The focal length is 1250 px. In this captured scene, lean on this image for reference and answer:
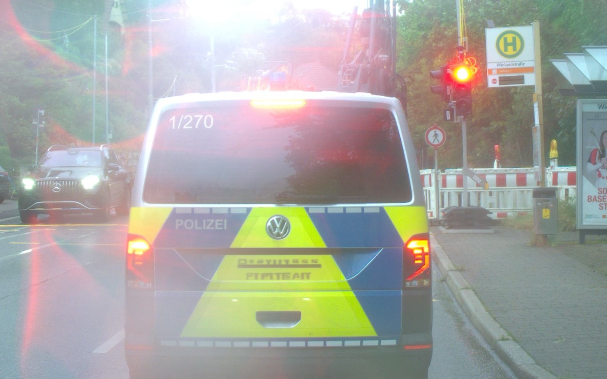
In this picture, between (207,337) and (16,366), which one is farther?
(16,366)

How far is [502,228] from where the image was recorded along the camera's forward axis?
2244 centimetres

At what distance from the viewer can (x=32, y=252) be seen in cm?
1908

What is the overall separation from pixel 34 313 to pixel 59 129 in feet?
105

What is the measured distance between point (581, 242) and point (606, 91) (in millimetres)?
3380

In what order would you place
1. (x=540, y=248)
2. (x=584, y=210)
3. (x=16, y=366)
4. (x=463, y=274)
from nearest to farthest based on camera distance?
(x=16, y=366), (x=463, y=274), (x=540, y=248), (x=584, y=210)

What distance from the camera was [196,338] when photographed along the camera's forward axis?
23.0 ft

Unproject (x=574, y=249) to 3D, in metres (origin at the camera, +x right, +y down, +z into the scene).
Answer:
(3.99, 0.87, 18.45)

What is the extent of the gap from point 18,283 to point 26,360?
5.55m

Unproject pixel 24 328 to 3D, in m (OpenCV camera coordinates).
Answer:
(-2.55, 1.27, 11.37)

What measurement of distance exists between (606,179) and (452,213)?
4075mm

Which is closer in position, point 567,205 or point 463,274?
point 463,274

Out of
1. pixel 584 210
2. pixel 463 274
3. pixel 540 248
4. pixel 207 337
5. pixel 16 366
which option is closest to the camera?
pixel 207 337

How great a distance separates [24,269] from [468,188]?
10384mm

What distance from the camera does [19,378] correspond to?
349 inches

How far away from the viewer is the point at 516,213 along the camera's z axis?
24.0 m

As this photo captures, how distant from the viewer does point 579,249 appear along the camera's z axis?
721 inches

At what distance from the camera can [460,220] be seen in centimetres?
2237

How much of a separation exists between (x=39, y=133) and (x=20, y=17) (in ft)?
23.8

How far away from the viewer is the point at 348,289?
23.0 ft

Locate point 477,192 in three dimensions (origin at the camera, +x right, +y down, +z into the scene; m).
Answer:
(3.15, 0.05, 22.64)

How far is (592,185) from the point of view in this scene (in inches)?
905

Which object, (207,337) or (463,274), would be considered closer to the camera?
(207,337)
